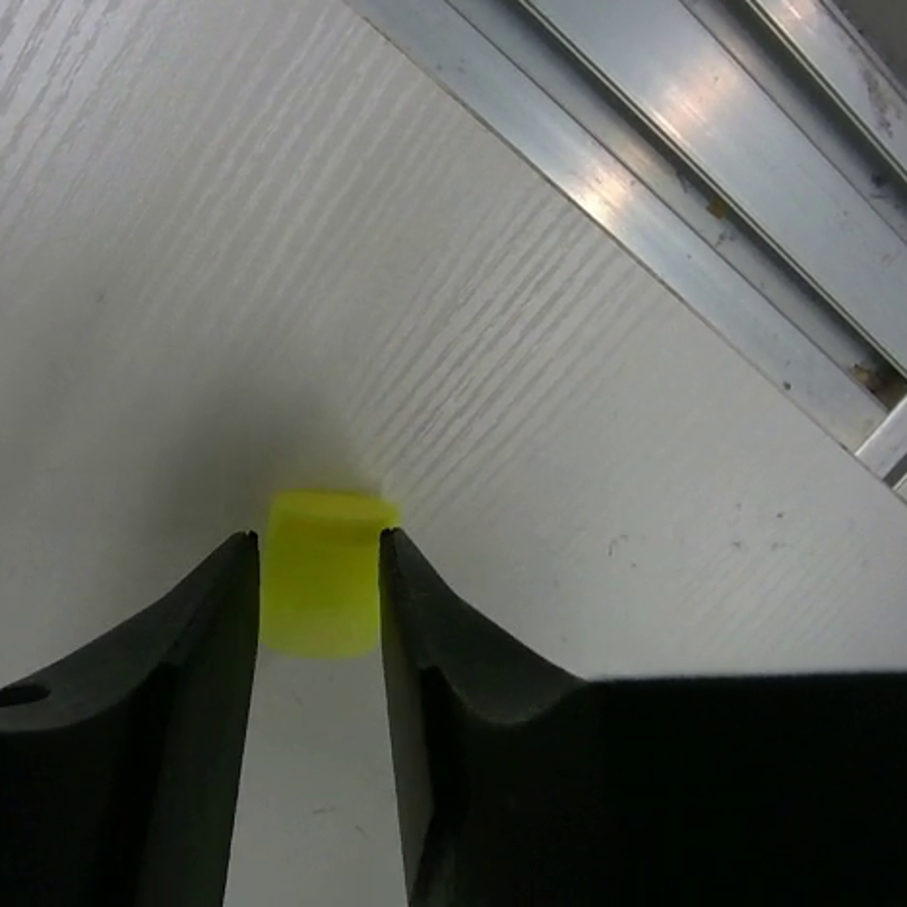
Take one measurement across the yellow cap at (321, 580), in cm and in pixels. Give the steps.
True span ≈ 3.5 cm
Endpoints: (309, 655), (337, 492)
Span in pixels = sqrt((337 - 309)^2 + (655 - 492)^2) = 165 px
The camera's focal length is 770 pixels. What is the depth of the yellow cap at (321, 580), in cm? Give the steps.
Depth = focal length * true span / span in pixels = 770 * 3.5 / 165 = 16.3 cm
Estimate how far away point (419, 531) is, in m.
0.167
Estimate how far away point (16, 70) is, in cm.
12.7
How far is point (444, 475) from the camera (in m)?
0.163
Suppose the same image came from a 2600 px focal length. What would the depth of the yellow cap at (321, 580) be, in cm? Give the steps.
Depth = focal length * true span / span in pixels = 2600 * 3.5 / 165 = 55.2 cm
